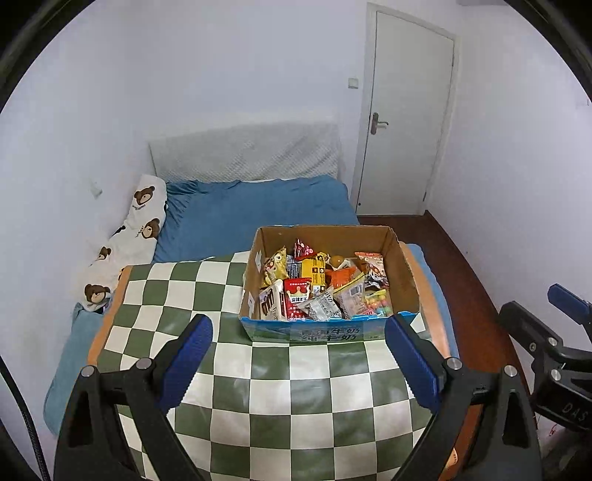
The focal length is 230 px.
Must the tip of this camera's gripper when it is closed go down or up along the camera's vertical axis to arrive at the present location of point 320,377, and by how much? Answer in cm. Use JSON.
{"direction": "down", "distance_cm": 20.3}

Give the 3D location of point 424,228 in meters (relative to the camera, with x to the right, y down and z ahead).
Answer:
(1.242, -0.228, 1.982)

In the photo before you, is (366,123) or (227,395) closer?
(227,395)

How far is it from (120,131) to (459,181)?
262.0 cm

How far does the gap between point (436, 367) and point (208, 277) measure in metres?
0.52

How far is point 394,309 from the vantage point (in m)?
0.46

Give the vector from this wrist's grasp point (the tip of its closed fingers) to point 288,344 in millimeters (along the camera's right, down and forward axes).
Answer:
(-20, 151, 297)

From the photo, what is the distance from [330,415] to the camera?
1.073 ft

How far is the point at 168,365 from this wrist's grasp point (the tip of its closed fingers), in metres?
0.08

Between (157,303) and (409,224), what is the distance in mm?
2136

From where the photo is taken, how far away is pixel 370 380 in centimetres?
36.5

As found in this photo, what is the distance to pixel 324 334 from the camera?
15.49 inches

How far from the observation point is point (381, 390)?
1.144ft

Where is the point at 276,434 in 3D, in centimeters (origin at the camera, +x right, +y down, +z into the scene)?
(-3.9, 32.5, 30.6)

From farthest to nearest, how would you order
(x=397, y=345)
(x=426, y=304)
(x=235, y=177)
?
1. (x=235, y=177)
2. (x=426, y=304)
3. (x=397, y=345)

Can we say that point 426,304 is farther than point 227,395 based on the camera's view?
Yes

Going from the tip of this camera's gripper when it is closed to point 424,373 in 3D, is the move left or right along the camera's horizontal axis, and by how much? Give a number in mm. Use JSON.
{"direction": "right", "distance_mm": 49}

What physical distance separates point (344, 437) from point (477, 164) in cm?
193.9

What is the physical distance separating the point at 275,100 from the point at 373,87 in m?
0.74

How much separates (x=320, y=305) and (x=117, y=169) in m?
1.46

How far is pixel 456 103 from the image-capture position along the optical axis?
127.4 cm

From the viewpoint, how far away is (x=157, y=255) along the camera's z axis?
105.4 centimetres

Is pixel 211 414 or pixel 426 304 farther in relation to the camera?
pixel 426 304

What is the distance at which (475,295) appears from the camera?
1385 millimetres

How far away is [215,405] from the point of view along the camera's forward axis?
0.33 metres

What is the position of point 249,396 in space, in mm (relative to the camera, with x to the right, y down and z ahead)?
(-91, 268, 353)

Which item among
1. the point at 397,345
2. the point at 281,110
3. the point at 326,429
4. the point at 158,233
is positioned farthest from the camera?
the point at 281,110
